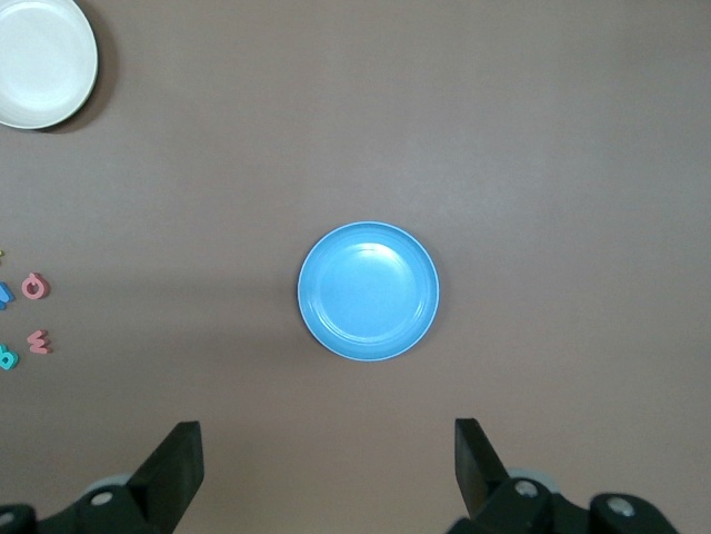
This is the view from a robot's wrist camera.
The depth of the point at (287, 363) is 64 cm.
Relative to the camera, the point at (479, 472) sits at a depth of 12 cm.
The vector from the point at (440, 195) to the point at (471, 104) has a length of 13 cm.
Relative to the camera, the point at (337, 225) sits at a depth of 62 cm.
